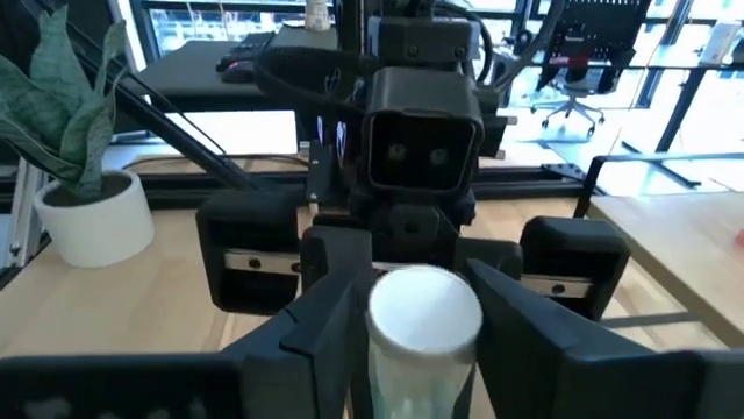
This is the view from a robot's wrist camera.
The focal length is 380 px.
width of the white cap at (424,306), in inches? Best guess: 1.0 inches.
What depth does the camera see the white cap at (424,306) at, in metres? 0.087 metres, roughly.
